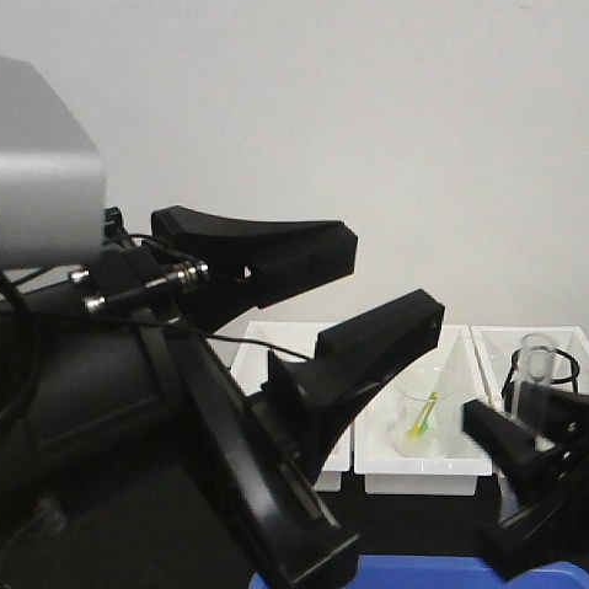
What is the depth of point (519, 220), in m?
0.86
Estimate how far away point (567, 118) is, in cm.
80.2
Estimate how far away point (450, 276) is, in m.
0.90
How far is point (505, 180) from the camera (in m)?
0.83
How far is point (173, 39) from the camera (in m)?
0.77
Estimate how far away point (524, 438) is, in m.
0.33
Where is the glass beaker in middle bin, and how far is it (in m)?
(423, 437), 0.801 m
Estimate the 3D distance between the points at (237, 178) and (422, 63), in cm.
29.2
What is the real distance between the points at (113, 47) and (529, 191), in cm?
57.8
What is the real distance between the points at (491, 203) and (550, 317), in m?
0.21
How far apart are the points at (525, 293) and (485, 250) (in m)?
0.09
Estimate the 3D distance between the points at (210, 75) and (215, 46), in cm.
3.8
